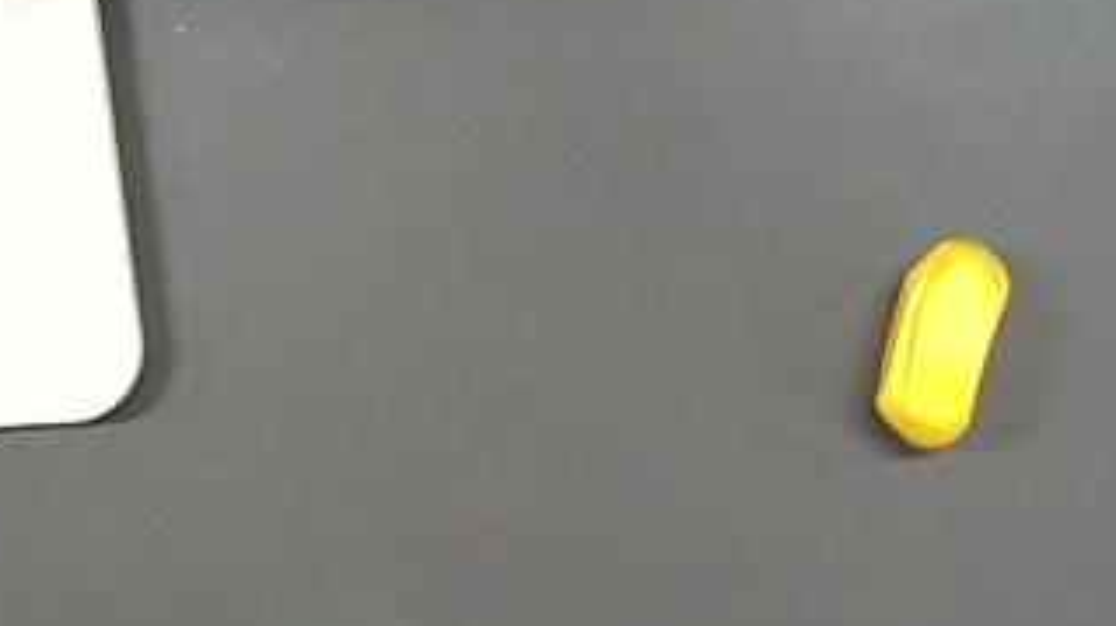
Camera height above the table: 57.9 centimeters
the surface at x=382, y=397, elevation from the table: 0.0 centimeters
